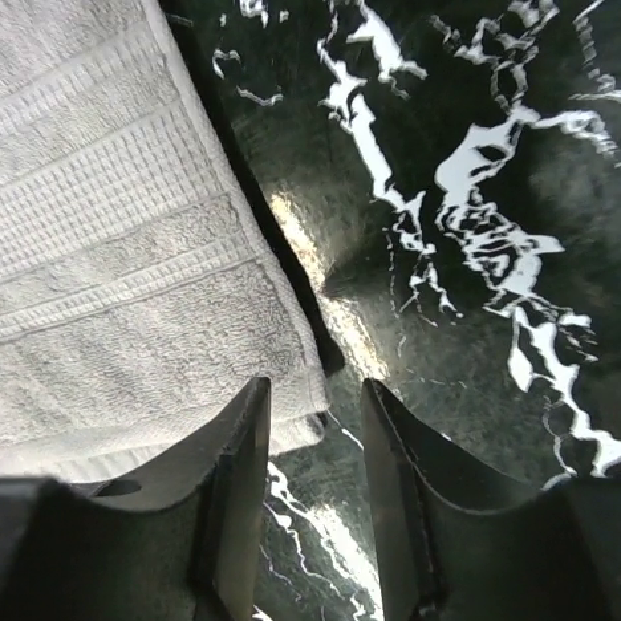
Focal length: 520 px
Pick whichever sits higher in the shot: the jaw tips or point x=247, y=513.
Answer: In the shot, the jaw tips appear higher than point x=247, y=513.
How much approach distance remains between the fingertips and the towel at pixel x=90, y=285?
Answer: It's 5.9cm.
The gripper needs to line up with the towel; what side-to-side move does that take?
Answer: Should be 8.7cm left.
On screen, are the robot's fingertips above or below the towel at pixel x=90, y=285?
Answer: The robot's fingertips appear below the towel at pixel x=90, y=285 in the shot.
